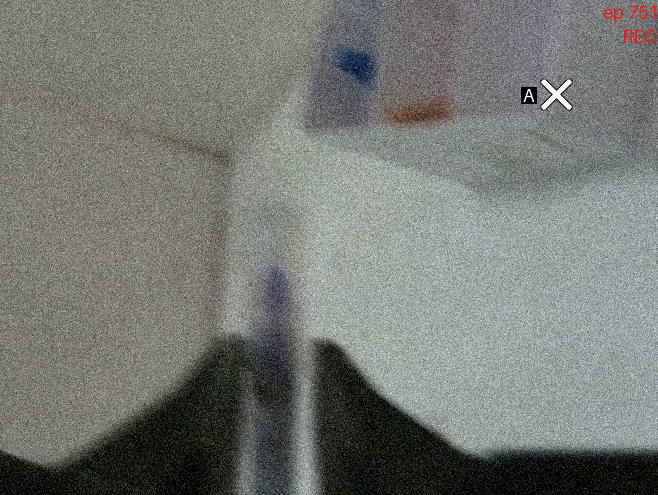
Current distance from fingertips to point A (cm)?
25.2 centimeters

